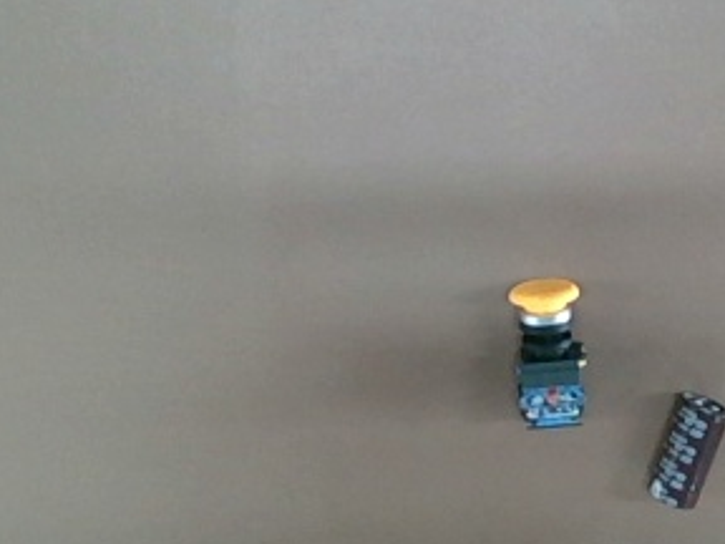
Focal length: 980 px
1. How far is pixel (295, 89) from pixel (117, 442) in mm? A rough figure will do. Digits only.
235
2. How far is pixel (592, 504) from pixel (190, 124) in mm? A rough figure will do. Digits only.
324
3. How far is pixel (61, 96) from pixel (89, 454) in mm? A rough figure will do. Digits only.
211
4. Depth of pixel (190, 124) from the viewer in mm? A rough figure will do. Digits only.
552
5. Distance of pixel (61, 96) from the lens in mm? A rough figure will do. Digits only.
555
